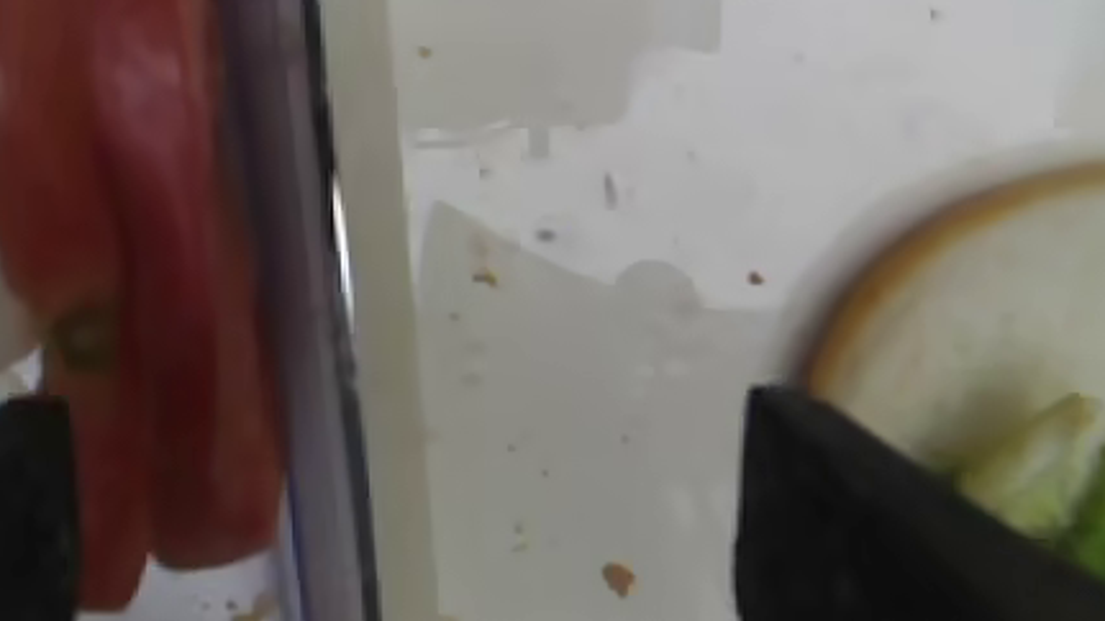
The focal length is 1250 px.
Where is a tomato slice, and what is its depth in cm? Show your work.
Position in the image: (47, 193)
Endpoints: (2, 260), (120, 239)
Span in pixels = sqrt((120 - 2)**2 + (260 - 239)**2) = 120 px
Real span ~ 1.4 cm
Distance from the camera = focal length * real span / span in pixels = 1250 * 1.4 / 120 = 14.6 cm
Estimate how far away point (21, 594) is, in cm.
10.5
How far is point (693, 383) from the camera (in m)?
0.21
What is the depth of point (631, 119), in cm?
19.2
